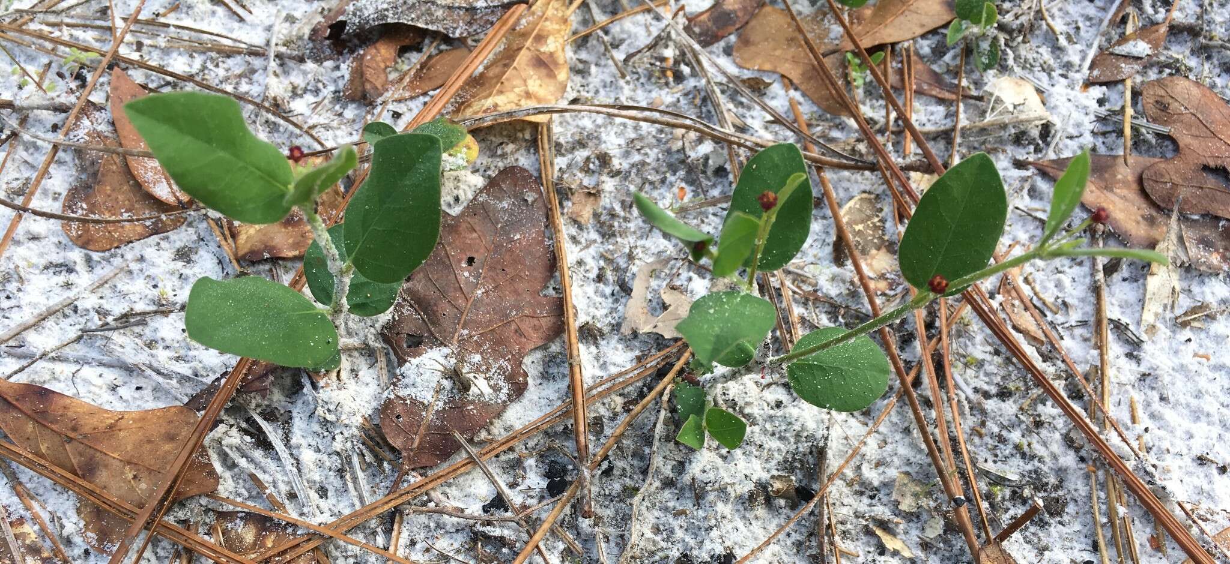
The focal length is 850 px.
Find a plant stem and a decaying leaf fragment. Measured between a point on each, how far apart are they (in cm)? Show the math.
Plant stem: pixel (331, 262), depth ≈ 17.4 cm
Decaying leaf fragment: pixel (474, 317), depth ≈ 21.4 cm
Difference in the image plane ≈ 2.6 cm
Depth difference = 21.4 - 17.4 = 4.0 cm
Total distance = √(difference in the image plane² + depth difference²) = √(2.6² + 4.0²) = 4.8 cm
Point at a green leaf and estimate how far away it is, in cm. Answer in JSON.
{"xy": [214, 154], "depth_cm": 14.4}
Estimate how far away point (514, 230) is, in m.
0.224
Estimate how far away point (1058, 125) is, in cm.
24.9
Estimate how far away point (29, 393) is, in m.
0.201
